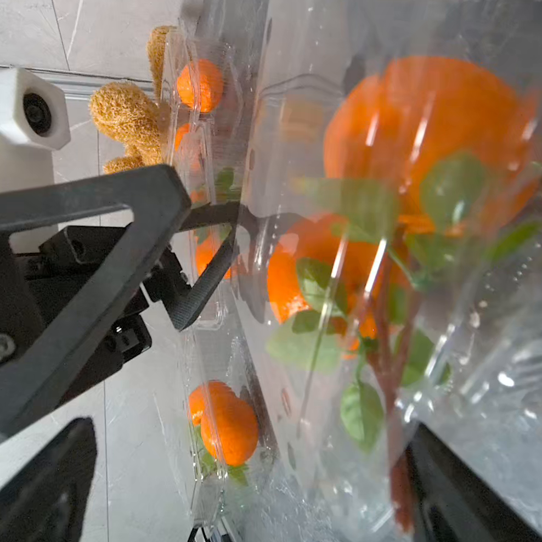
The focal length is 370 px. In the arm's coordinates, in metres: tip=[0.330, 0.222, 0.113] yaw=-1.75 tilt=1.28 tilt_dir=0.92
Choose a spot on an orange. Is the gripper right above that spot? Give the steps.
Orange: pixel (202, 73)
Spot straight below the gripper: (532, 386)
Offset right in the picture ≈ -0.331 m
Offset up in the picture ≈ 0.209 m
Picture right, in the arm's axes = (cos(yaw), sin(yaw)) = (cos(-1.75), sin(-1.75)) = (-0.178, -0.984)
Picture up, in the arm's axes = (-sin(yaw), cos(yaw)) = (0.984, -0.178)
Move = offset right × picture right + offset up × picture up = -0.331 × (-0.178, -0.984) + 0.209 × (0.984, -0.178) = (0.265, 0.289) m
New position = tip + move = (0.330, 0.222) + (0.265, 0.289) = (0.595, 0.511) m
Length of the move = √(0.265² + 0.289²) = 0.392 m
Lined up (within 0.02 m)? 0.392 ≥ 0.02, so no
